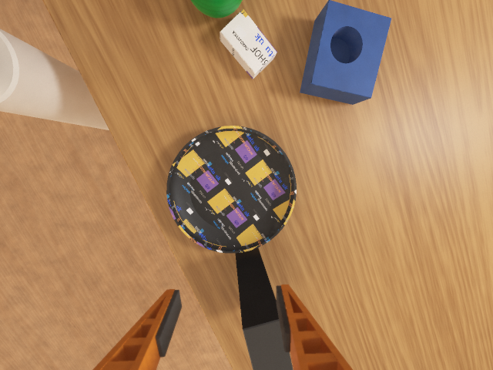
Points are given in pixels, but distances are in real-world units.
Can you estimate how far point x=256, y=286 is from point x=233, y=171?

approximately 14.1 cm

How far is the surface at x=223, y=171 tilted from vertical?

approximately 90 deg

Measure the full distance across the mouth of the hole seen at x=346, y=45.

approximately 3.8 cm

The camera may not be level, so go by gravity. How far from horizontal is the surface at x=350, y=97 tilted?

approximately 89 deg

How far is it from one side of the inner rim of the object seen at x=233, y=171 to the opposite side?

approximately 15.9 cm

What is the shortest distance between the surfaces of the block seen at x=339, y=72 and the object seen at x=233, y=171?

approximately 7.3 cm

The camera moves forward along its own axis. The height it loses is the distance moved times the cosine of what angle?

approximately 11 deg

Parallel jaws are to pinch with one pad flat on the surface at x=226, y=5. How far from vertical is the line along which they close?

approximately 79 deg

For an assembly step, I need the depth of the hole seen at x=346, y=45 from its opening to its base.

approximately 2.5 cm

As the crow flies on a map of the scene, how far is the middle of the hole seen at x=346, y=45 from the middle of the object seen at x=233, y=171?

approximately 21.2 cm

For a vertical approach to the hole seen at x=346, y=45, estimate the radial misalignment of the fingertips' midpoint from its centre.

approximately 22.3 cm

